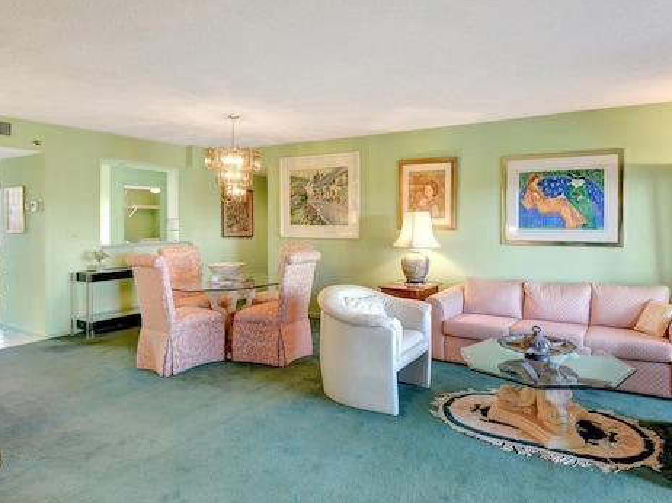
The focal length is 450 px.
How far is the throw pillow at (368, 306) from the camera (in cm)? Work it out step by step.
Endpoints: (344, 301), (385, 307)
Physical span ≈ 34.0 cm
Apparent span = sqrt((385 - 344)^2 + (307 - 301)^2) = 41 px
Depth = focal length * physical span / apparent span = 450 * 34.0 / 41 = 373.2 cm
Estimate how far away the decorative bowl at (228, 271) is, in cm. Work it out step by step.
Endpoints: (208, 268), (244, 264)
Physical span ≈ 36.5 cm
Apparent span = sqrt((244 - 208)^2 + (268 - 264)^2) = 36 px
Depth = focal length * physical span / apparent span = 450 * 36.5 / 36 = 456.2 cm
